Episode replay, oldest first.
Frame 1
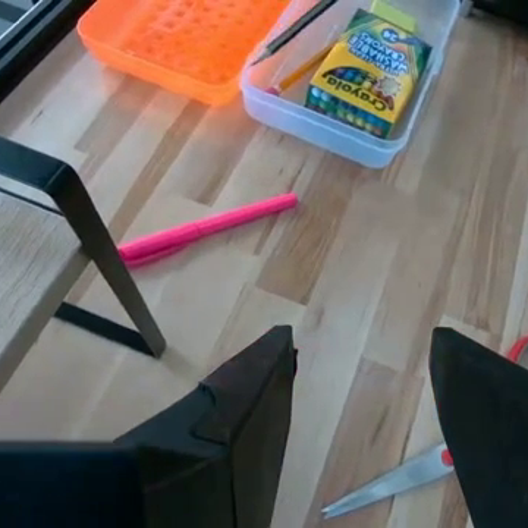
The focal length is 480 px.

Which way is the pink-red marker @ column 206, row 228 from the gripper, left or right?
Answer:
Should be left.
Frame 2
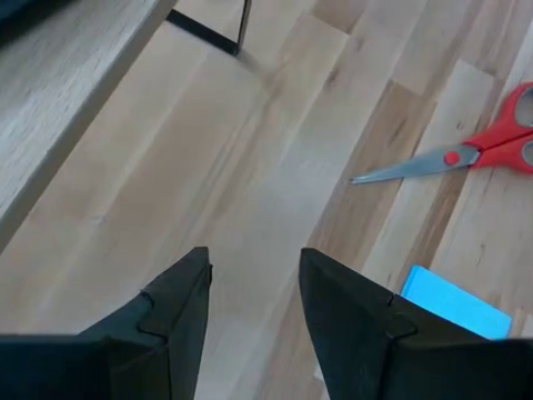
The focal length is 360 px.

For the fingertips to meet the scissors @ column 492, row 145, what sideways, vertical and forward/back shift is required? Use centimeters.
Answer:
19.6cm to the right, 0.4cm up and 18.1cm forward.
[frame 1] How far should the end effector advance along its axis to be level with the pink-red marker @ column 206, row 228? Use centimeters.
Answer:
About 22.4cm.
